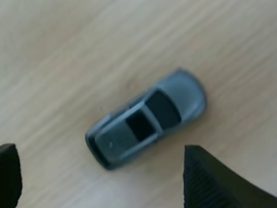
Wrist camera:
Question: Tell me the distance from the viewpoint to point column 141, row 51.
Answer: That's 16.6 cm.

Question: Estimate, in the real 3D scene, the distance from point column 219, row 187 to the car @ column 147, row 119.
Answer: Just about 6.8 cm.

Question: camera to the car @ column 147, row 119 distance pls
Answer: Approximately 14.6 cm.

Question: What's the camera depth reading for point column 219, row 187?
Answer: Around 8.3 cm.

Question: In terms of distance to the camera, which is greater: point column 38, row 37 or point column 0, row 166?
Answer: My answer is point column 38, row 37.

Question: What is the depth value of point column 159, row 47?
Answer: That's 16.4 cm.

